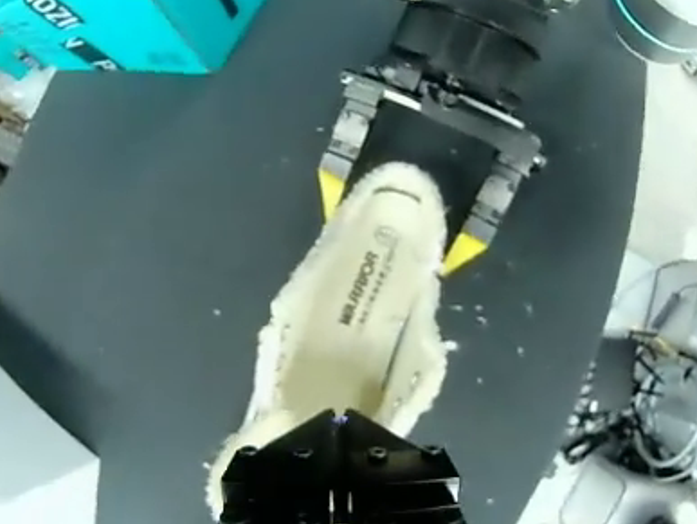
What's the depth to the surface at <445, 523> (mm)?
64 millimetres
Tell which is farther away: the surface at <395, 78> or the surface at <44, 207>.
the surface at <44, 207>
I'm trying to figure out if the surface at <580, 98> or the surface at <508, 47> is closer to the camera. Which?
the surface at <508, 47>
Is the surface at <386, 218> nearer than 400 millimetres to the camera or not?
yes
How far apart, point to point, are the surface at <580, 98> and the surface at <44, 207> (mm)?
556 millimetres
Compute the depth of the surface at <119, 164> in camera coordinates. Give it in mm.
315 millimetres
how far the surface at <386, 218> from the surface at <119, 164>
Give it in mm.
263 millimetres
